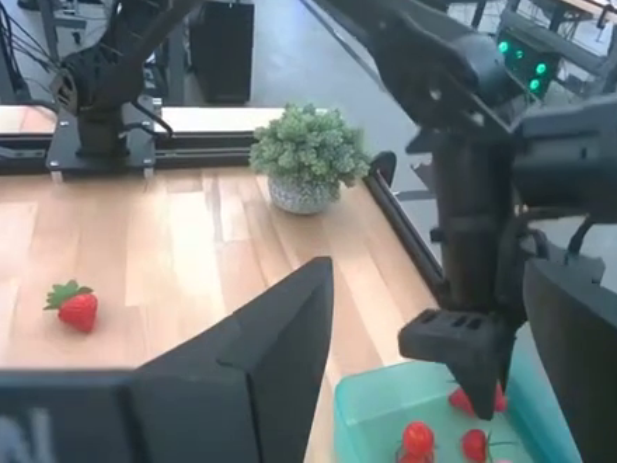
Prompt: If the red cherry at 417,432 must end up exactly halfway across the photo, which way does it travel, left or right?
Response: left

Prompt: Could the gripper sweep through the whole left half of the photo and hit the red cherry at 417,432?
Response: no

